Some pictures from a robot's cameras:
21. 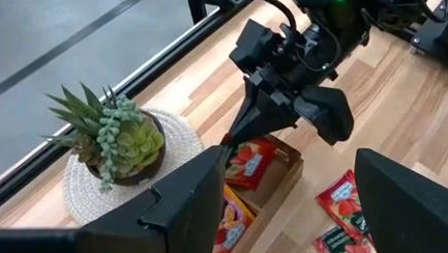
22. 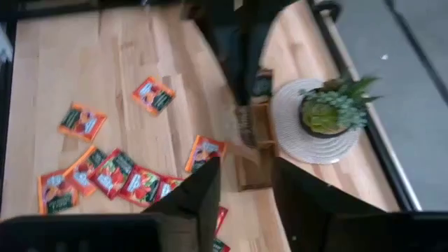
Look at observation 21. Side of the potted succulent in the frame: left.
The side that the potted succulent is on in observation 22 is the right.
